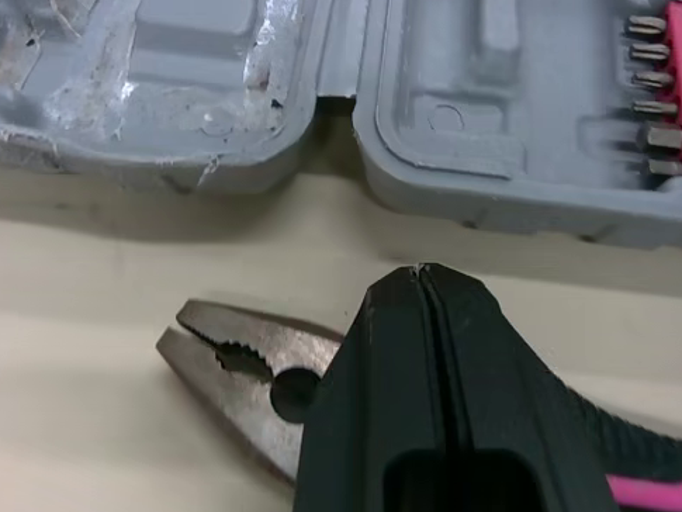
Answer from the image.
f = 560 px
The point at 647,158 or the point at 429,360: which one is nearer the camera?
Of the point at 647,158 and the point at 429,360, the lower depth value goes to the point at 429,360.

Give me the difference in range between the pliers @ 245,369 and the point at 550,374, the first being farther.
The range offset of the pliers @ 245,369 beyond the point at 550,374 is 3.3 centimetres.

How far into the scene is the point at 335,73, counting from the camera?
The point at 335,73 appears at a camera distance of 11.8 centimetres.

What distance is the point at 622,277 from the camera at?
Along the camera's viewing axis, the point at 622,277 is 10.8 centimetres out.

